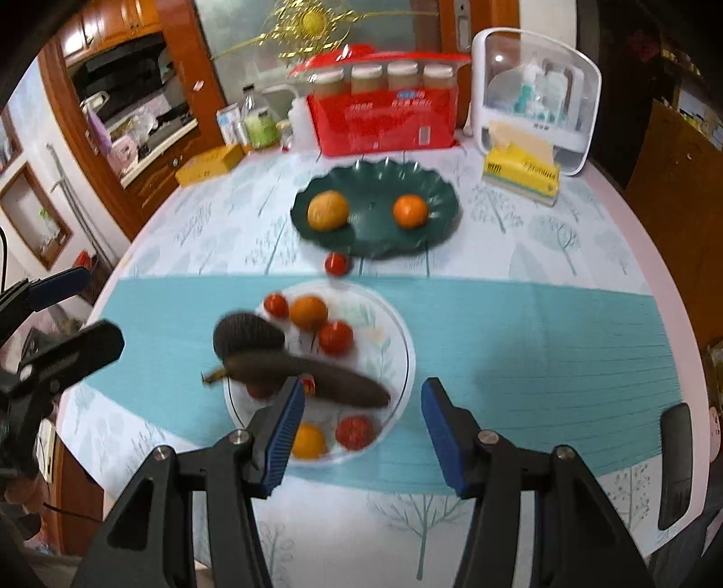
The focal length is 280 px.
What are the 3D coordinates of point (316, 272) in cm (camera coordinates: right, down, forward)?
(-5.7, -4.8, 33.8)

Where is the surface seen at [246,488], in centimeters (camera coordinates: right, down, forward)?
(-3.3, 5.1, 6.2)

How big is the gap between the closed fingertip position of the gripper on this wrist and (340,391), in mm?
101

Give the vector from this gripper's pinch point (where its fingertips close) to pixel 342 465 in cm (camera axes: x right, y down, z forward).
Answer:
(-1.9, 9.7, 8.4)

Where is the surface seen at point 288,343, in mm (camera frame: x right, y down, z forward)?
(-80, 34, 288)

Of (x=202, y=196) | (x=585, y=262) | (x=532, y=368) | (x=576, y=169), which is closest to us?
(x=532, y=368)

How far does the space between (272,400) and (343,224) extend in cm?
24.3

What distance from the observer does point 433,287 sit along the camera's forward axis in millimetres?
303

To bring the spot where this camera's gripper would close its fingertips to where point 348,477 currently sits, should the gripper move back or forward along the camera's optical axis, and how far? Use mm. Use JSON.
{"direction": "forward", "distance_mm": 78}

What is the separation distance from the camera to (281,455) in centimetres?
8.2

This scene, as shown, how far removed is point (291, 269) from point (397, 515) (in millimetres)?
303

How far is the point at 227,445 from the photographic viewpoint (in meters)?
0.071

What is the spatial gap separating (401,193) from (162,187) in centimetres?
153.7

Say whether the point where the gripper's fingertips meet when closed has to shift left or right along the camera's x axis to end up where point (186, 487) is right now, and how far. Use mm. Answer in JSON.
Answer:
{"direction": "left", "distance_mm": 57}

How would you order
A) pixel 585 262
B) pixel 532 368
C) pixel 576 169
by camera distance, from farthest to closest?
pixel 576 169, pixel 585 262, pixel 532 368

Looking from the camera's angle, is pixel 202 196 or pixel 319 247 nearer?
pixel 319 247

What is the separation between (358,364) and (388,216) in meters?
0.216

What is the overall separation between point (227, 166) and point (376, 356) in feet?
2.004

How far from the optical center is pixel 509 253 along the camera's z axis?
31.9 centimetres

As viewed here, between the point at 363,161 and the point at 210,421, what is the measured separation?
0.457m

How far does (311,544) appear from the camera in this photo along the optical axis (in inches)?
6.82

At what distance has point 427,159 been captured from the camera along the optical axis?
47.2 centimetres

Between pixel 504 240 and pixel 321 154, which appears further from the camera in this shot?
pixel 321 154

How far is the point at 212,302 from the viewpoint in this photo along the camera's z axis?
1.103 ft

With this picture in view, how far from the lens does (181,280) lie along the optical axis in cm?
37.2

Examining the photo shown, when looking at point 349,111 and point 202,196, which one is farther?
point 202,196

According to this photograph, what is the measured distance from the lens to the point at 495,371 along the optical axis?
0.792 feet
